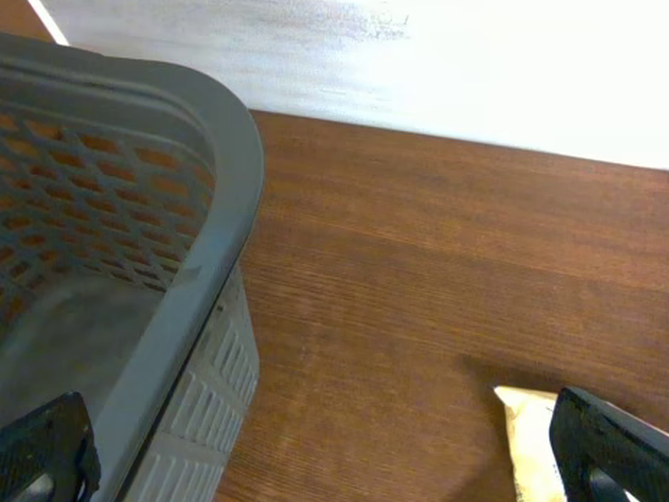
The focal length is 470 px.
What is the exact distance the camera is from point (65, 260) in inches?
16.42

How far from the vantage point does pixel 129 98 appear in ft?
0.69

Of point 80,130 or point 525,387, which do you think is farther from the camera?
point 525,387

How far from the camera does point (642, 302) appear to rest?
0.44 m

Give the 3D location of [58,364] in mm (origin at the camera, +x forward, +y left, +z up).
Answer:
(403, 243, -100)

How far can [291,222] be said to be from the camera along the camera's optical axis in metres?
0.50

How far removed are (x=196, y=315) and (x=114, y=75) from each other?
0.13 m

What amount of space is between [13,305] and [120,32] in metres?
0.34

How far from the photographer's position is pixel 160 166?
0.801ft

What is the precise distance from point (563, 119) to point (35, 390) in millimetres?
565

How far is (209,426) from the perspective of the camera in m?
0.29

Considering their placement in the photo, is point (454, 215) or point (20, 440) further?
point (454, 215)

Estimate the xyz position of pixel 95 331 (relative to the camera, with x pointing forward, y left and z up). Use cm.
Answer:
(41.6, 21.5, -7.2)

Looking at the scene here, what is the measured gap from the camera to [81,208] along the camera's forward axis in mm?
323

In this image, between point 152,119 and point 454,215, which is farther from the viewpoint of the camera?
point 454,215

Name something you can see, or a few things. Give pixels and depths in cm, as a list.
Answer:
- grey basket (78, 178): 29.0 cm

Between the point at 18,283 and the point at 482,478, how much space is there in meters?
0.42

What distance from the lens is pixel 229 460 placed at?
1.282ft
